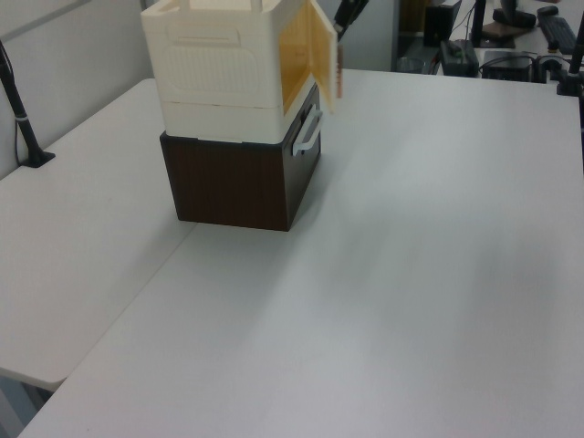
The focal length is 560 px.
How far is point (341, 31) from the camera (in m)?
1.045
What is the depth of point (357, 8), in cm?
101.6
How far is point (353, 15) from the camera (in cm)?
101.9
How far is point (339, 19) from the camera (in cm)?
101.2
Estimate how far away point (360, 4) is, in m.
1.006
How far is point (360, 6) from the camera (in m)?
1.008
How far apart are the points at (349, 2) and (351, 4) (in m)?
0.006
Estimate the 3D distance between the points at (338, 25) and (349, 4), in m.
0.066
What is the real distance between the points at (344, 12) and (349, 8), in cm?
1.6
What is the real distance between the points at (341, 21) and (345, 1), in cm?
4.6
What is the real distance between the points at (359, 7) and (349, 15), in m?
0.036
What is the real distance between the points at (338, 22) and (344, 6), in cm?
4.0
